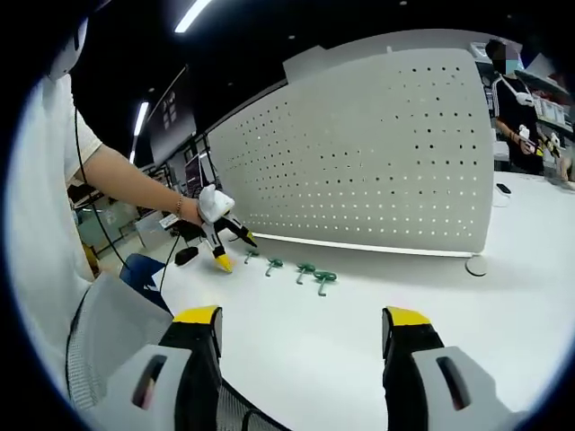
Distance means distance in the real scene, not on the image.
Between the point at (217,291) and the point at (319,362), how far is it? Approx. 27.7 centimetres
Does the point at (177,300) or the point at (319,362) sit farther from the camera? The point at (177,300)
Is distance camera to the point at (209,142) smaller than 94 centimetres? Write 1 for yes and 0 for no. 1
Guess how far the point at (217,291) is from the lens. Approx. 37.4 centimetres
What's the camera depth reading for the point at (391,105)? Approx. 23.7 centimetres
Estimate, in the real 3D scene, the distance from the point at (391,105) to the point at (434,90). Approx. 8.3 centimetres
Checking: how far is the point at (154,225) from my camera right now? Approx. 353.8 centimetres
Would the point at (434,90) be more than 40 centimetres from the camera in this shot? Write 1 for yes and 0 for no. 0
